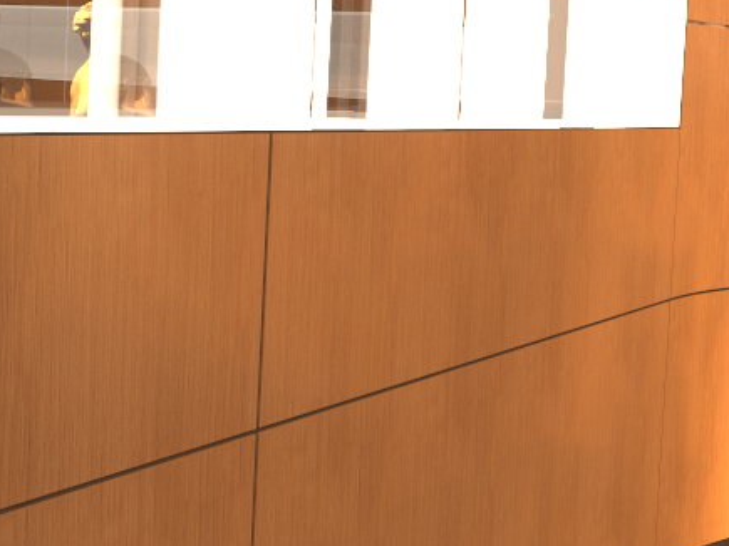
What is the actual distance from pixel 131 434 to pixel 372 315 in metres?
0.72

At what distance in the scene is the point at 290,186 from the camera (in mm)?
2594

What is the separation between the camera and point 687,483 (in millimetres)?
4686

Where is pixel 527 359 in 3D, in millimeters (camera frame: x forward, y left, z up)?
(3551, -388, -204)

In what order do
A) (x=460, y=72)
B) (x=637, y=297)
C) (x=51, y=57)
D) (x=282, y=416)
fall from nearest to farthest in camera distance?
1. (x=51, y=57)
2. (x=282, y=416)
3. (x=460, y=72)
4. (x=637, y=297)

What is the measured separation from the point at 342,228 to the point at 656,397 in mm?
1922

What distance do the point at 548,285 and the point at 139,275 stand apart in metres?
1.57

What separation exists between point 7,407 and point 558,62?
6.23 ft

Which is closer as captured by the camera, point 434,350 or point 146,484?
point 146,484

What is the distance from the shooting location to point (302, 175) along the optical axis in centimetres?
262

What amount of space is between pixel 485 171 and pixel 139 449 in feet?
4.00

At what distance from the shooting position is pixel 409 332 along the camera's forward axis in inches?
119

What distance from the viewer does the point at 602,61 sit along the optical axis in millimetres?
3787

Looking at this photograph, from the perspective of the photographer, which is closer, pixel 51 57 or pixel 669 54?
pixel 51 57

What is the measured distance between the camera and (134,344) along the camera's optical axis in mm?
2276

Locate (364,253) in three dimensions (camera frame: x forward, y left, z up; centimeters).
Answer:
(284, 0, 4)

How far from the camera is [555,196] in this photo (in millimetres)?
3600

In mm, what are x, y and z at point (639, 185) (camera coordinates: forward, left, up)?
(4098, -764, 244)

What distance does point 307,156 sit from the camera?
2.63 meters

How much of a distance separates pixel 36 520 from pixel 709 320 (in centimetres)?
299

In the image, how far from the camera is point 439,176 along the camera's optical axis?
3.07 meters

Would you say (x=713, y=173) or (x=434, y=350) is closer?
(x=434, y=350)

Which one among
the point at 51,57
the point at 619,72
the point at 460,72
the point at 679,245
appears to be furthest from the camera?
the point at 679,245
